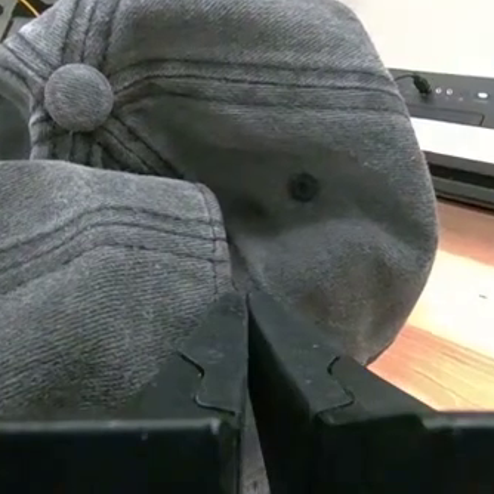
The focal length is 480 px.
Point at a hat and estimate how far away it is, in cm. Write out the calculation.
Position in the image: (197, 73)
Edges: (28, 25), (435, 223)
Size in the image = √((435 − 28)² + (223 − 25)²) = 453 px
Actual size ≈ 12.7 cm
Depth = focal length × actual size ÷ size in the image = 480 × 12.7 ÷ 453 = 13.5 cm
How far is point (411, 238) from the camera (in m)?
0.127
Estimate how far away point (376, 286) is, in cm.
12.6
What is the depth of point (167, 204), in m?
0.115
